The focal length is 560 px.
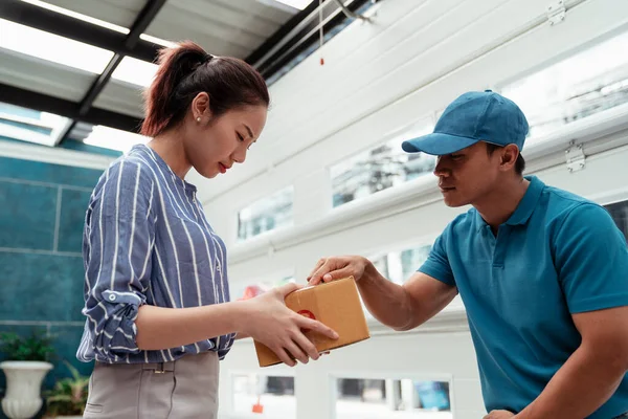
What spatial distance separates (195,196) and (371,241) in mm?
2417

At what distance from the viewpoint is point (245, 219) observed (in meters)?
5.49

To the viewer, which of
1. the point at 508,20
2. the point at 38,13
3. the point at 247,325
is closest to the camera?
the point at 247,325

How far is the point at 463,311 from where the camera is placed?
2.92m

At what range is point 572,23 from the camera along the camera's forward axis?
104 inches

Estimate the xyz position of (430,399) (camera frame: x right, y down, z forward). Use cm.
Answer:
(66, 107, 317)

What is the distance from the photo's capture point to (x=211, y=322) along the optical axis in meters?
1.01

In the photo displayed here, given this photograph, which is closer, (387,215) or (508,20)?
(508,20)

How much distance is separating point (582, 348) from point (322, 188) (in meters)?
3.08

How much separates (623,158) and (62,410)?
6.12 m

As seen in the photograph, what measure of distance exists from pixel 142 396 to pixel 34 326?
21.4ft

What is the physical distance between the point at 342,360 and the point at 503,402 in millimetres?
2368

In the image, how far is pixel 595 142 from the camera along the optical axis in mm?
2459

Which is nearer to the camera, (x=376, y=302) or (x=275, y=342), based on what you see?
(x=275, y=342)

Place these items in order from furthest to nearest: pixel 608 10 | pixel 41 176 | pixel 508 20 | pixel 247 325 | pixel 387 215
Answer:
pixel 41 176 > pixel 387 215 > pixel 508 20 > pixel 608 10 > pixel 247 325

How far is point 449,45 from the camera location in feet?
10.8

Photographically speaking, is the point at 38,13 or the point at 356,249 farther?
the point at 38,13

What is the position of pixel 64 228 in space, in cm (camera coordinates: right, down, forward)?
(-317, 25, 711)

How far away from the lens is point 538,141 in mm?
2660

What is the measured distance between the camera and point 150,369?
3.55 ft

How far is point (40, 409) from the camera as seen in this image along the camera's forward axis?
21.1 feet

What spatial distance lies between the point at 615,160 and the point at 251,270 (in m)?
3.34

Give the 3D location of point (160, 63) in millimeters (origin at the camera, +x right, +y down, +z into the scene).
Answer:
(-391, -373, 1431)
